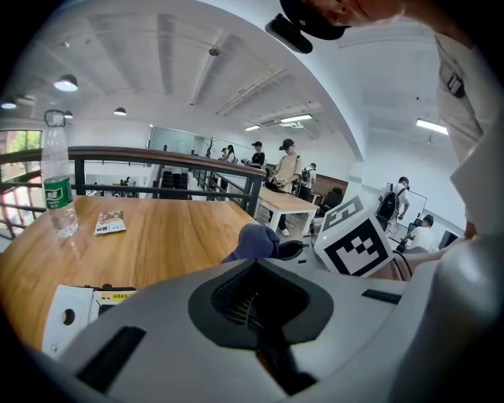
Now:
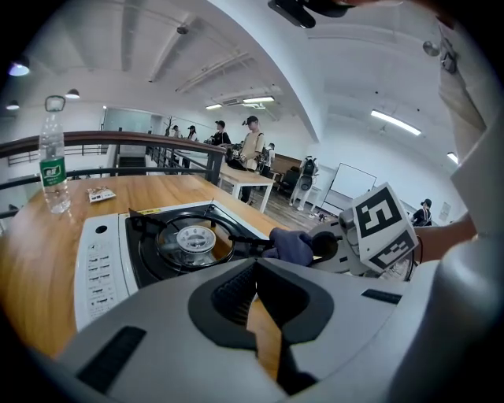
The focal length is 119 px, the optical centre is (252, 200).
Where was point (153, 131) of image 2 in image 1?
[196, 150]
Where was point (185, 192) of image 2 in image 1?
[214, 229]
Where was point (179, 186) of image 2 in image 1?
[209, 220]
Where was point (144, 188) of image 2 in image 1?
[164, 219]
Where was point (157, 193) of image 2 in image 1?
[178, 228]
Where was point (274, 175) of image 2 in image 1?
[314, 197]
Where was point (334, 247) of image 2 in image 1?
moved
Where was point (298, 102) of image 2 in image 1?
[340, 117]
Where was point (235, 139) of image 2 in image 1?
[273, 159]
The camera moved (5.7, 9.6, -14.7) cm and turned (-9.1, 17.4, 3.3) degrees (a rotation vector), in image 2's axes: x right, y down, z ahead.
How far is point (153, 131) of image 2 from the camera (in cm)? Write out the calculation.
Match in image 1: (196, 150)
Lens distortion: too large to triangulate
Depth ≈ 409.2 cm
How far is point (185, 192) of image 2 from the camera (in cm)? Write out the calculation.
Match in image 1: (214, 229)
Lens distortion: too large to triangulate
Depth ≈ 52.6 cm
